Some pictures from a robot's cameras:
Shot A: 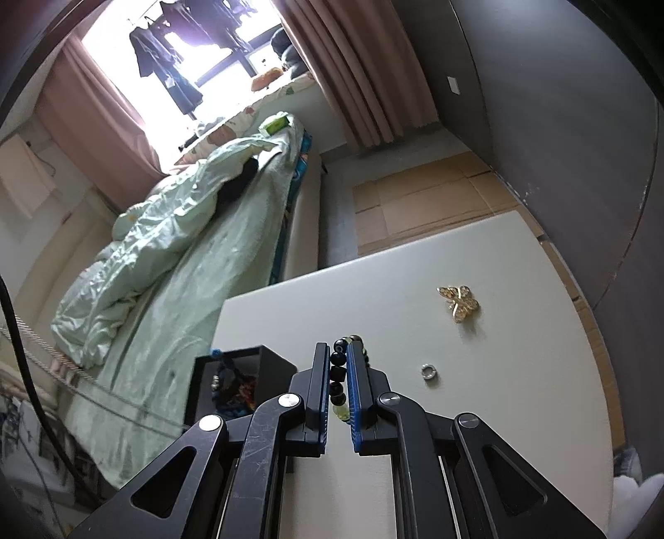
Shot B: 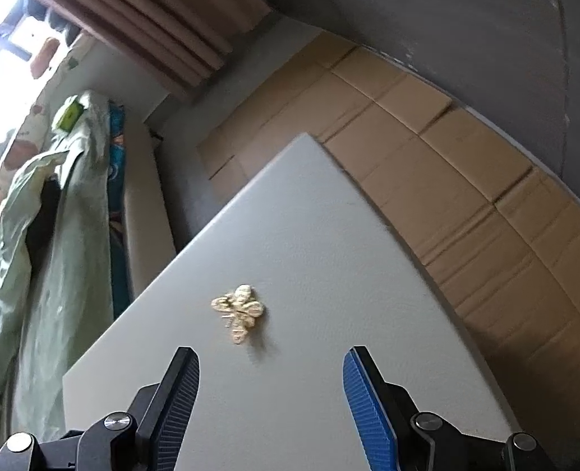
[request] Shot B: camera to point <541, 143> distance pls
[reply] about 492 mm
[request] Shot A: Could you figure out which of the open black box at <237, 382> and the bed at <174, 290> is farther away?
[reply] the bed
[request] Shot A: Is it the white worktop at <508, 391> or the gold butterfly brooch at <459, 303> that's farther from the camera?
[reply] the gold butterfly brooch
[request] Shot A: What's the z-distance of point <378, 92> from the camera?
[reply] about 1098 mm
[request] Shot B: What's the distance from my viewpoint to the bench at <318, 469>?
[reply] about 151 mm
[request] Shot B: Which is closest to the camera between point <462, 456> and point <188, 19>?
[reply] point <462, 456>
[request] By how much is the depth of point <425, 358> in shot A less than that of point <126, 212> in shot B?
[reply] 629 mm
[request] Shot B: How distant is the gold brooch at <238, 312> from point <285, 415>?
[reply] about 75 mm
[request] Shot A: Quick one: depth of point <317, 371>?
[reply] about 96 mm
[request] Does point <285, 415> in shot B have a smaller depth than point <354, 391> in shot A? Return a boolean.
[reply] false
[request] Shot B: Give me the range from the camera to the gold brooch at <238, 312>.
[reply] about 222 mm
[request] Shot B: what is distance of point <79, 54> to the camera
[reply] about 1173 mm
